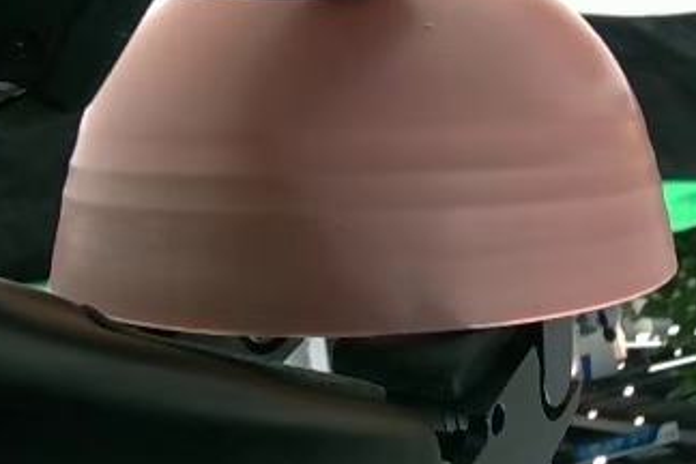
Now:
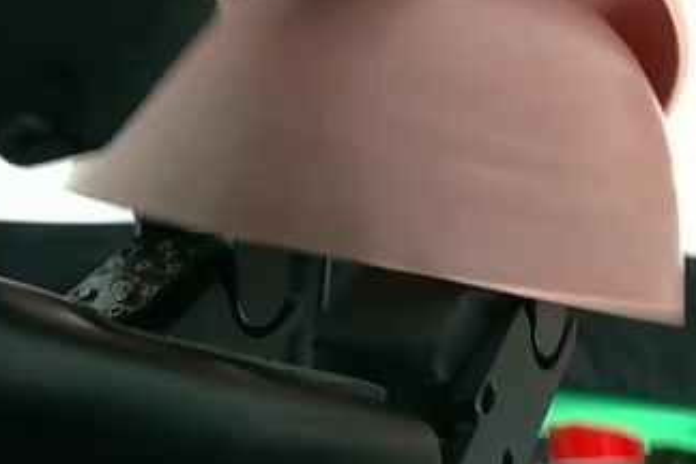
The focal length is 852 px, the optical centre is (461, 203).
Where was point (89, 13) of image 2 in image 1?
on the gripper
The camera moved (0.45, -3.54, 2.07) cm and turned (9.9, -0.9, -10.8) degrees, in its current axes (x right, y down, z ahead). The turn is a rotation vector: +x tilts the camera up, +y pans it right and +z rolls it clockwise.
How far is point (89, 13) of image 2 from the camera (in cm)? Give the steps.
Same point in image 1: it moves with the camera, so can't triangulate
Depth ≈ 7.6 cm
